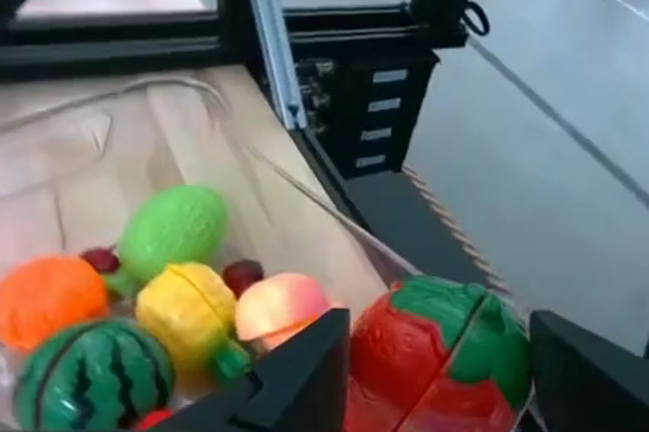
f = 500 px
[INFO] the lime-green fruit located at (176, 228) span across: 6.5 cm
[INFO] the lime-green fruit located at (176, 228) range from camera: 28.1 cm
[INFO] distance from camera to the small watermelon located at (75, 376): 20.0 cm
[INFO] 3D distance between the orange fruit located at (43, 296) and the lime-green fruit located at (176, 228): 7.2 cm
